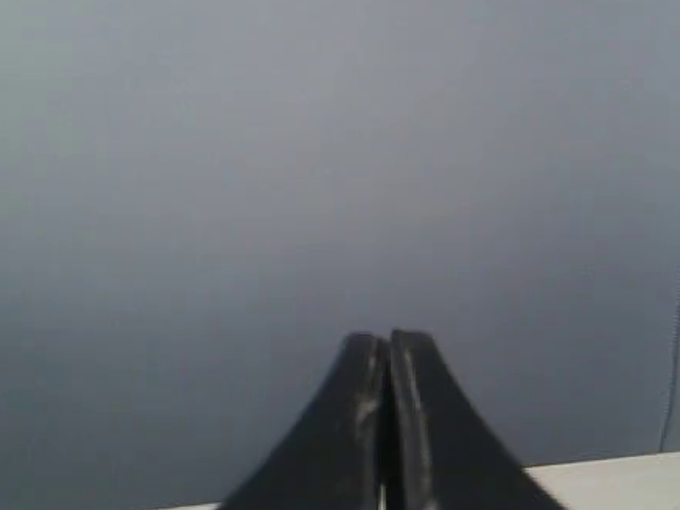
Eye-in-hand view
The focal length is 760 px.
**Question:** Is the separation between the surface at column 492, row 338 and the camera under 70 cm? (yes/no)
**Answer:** No

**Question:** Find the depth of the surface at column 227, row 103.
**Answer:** About 89.3 cm

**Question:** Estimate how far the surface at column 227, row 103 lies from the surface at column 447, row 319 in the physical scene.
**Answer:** About 39.9 cm

